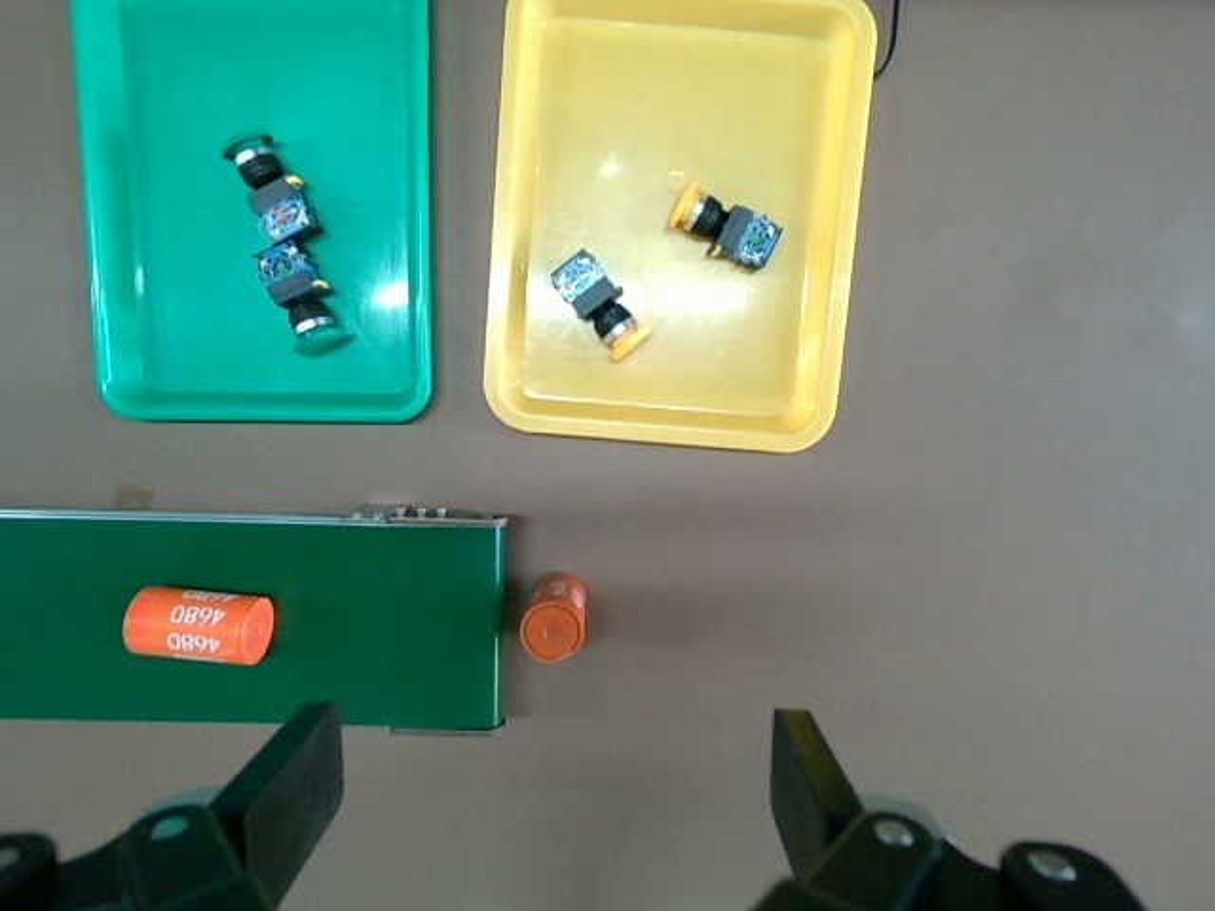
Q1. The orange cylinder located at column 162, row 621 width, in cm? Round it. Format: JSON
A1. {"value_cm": 5}

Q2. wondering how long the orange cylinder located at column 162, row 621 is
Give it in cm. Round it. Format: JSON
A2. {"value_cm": 9}

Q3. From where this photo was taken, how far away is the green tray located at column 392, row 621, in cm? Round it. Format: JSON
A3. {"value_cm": 52}

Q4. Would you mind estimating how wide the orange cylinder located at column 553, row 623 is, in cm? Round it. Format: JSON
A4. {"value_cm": 4}

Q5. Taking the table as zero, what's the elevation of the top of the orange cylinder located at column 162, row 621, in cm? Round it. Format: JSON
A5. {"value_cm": 10}

